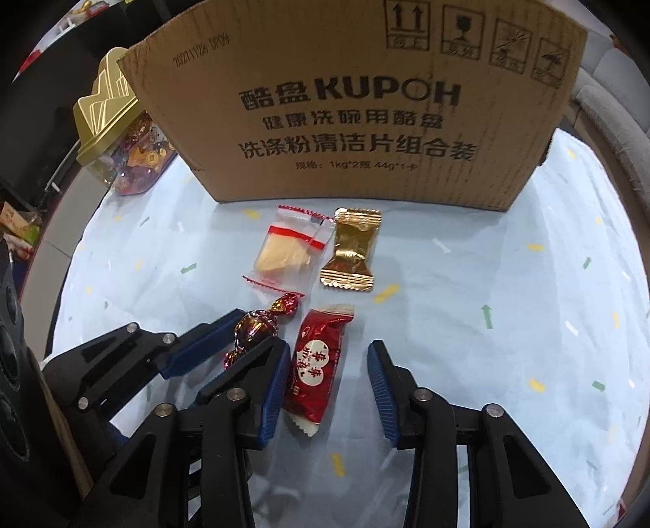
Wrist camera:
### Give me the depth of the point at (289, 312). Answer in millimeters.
136 mm

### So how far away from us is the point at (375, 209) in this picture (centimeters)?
15.4 cm

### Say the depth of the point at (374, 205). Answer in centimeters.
16.2 cm

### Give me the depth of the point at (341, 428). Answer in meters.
0.114 m

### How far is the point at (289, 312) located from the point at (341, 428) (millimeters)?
69 mm

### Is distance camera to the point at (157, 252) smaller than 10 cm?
nope

